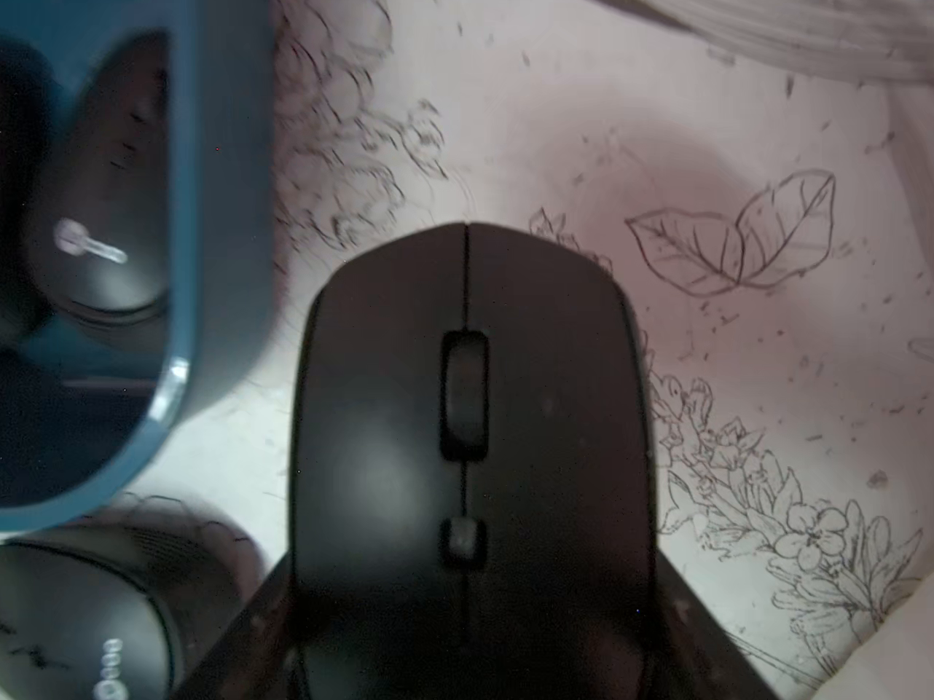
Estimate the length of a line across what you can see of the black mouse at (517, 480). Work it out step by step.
Actual span ≈ 5.3 cm
Edges: (291, 480), (651, 480)
Span in the image = 651 - 291 = 360 px
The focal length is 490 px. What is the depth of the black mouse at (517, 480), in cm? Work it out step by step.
Distance = focal length * actual span / span in the image = 490 * 5.3 / 360 = 7.2 cm
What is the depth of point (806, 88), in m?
0.159
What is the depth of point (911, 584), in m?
0.160
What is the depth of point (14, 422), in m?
0.163
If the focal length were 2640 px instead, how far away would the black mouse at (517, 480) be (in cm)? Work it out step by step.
Distance = focal length * actual span / span in the image = 2640 * 5.3 / 360 = 38.9 cm
